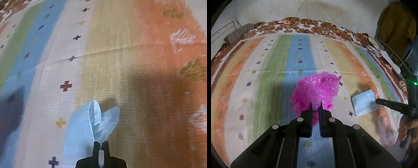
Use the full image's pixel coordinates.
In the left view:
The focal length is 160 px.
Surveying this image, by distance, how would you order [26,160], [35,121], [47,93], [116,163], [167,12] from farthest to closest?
[167,12], [47,93], [35,121], [26,160], [116,163]

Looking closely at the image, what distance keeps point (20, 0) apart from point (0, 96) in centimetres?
71.0

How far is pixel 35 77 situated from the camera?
0.943ft

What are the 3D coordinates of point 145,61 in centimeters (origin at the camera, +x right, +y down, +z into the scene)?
(6.1, -3.4, 22.4)

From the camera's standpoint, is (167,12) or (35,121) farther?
(167,12)

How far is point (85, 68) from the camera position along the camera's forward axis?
0.253 m

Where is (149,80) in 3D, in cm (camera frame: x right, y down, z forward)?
(6.2, -0.6, 20.5)

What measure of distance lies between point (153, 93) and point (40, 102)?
0.175 metres

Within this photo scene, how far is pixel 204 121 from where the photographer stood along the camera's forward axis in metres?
0.152

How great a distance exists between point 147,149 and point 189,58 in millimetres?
142

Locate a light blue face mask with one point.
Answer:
(88, 128)

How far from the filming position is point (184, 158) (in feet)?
0.452

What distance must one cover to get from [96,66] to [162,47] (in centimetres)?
10.7

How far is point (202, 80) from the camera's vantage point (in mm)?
180

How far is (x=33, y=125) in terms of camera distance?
8.82 inches

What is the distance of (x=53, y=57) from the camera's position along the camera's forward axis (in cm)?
30.3

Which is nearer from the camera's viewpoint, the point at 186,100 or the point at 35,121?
the point at 186,100

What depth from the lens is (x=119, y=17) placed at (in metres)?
0.307
